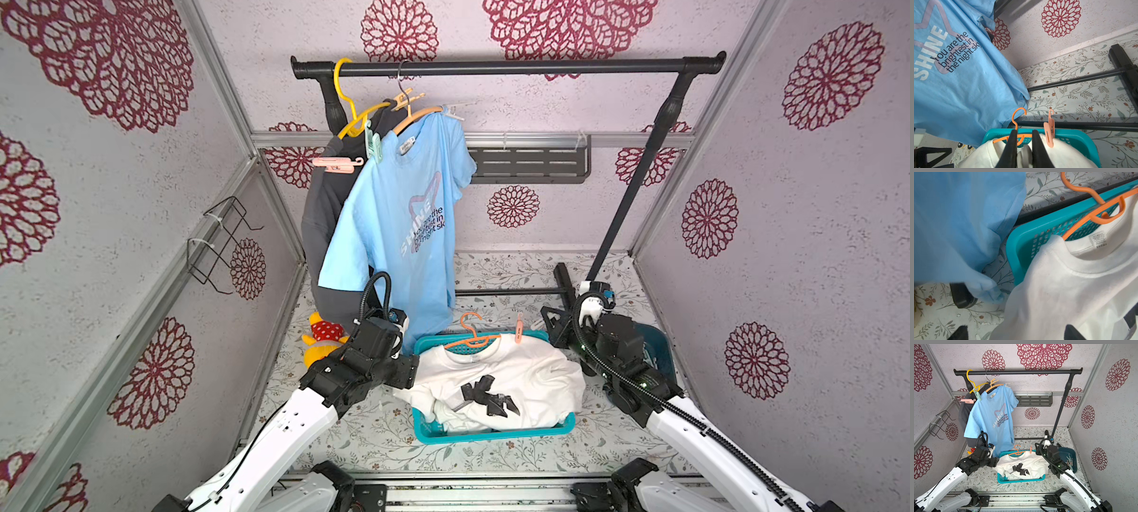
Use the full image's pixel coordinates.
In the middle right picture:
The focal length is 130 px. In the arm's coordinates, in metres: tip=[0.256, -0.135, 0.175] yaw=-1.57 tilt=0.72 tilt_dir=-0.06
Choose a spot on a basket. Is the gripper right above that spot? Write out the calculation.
Basket: at (1023, 238)
Where the gripper would land: (1017, 319)
Offset right in the picture ≈ 0.010 m
Offset up in the picture ≈ 0.096 m
Picture right, in the arm's axes = (cos(yaw), sin(yaw)) = (cos(-1.57), sin(-1.57)) = (0.001, -1.000)
Picture up, in the arm's axes = (-sin(yaw), cos(yaw)) = (1.000, 0.001)
Move = offset right × picture right + offset up × picture up = 0.010 × (0.001, -1.000) + 0.096 × (1.000, 0.001) = (0.096, -0.010) m
Goal = tip + move = (0.256, -0.135) + (0.096, -0.010) = (0.352, -0.145) m
Length of the move = √(0.096² + (-0.010)²) = 0.097 m
Lined up (within 0.02 m)? 0.097 ≥ 0.02, so no
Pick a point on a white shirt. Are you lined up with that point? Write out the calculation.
White shirt: at (1106, 271)
Where the gripper would land: (1017, 319)
Offset right in the picture ≈ 0.116 m
Offset up in the picture ≈ 0.050 m
Picture right, in the arm's axes = (cos(yaw), sin(yaw)) = (cos(-1.57), sin(-1.57)) = (0.001, -1.000)
Picture up, in the arm's axes = (-sin(yaw), cos(yaw)) = (1.000, 0.001)
Move = offset right × picture right + offset up × picture up = 0.116 × (0.001, -1.000) + 0.050 × (1.000, 0.001) = (0.050, -0.116) m
Goal = tip + move = (0.256, -0.135) + (0.050, -0.116) = (0.306, -0.251) m
Length of the move = √(0.050² + (-0.116)²) = 0.126 m
Lined up (within 0.02 m)? 0.126 ≥ 0.02, so no
